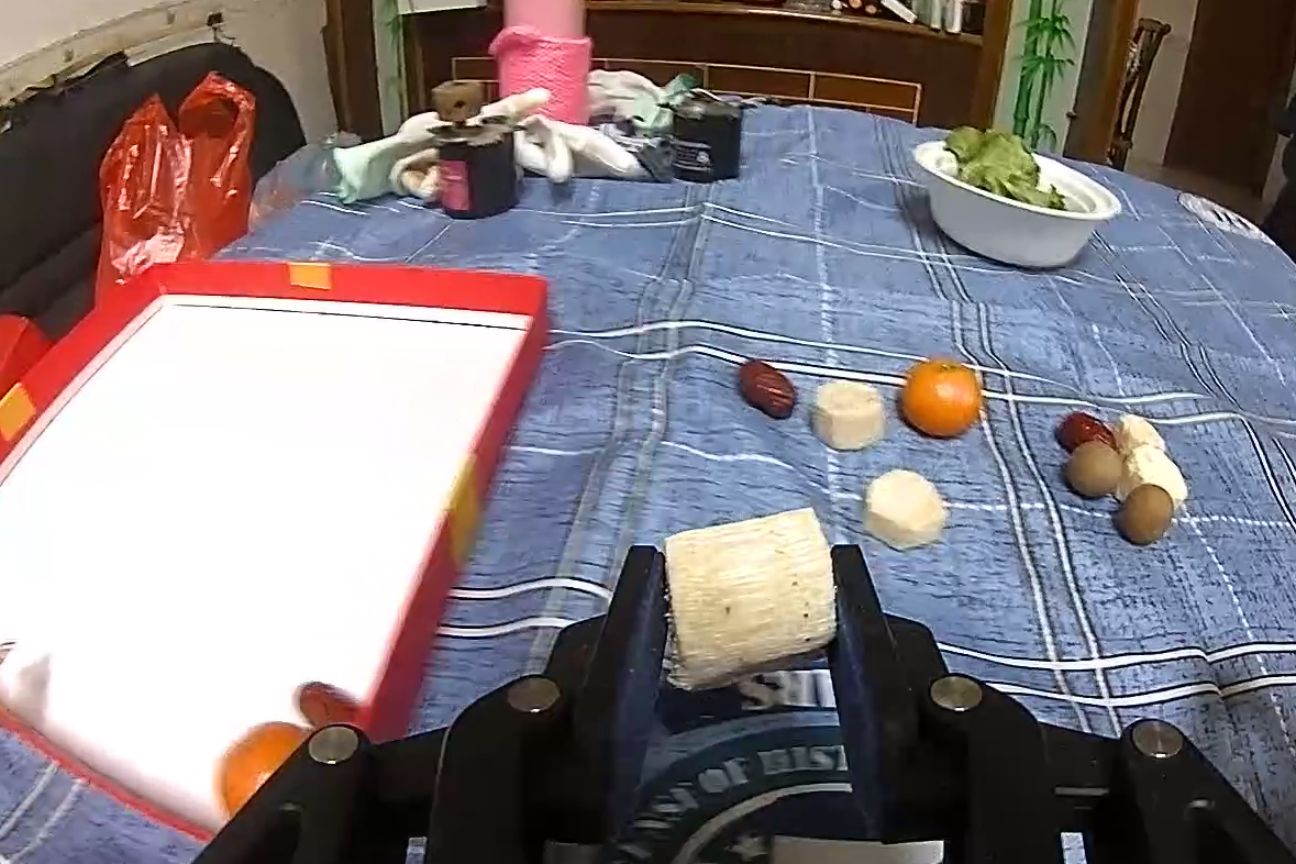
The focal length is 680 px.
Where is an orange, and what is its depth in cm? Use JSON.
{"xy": [942, 394], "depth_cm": 26.1}
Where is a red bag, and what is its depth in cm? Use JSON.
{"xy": [173, 185], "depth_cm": 63.1}
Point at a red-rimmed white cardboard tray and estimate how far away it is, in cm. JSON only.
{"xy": [222, 502], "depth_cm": 19.4}
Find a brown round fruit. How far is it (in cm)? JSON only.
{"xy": [1095, 467], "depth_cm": 23.7}
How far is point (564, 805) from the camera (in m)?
0.064
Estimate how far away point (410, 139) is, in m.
0.417
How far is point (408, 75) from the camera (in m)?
1.304
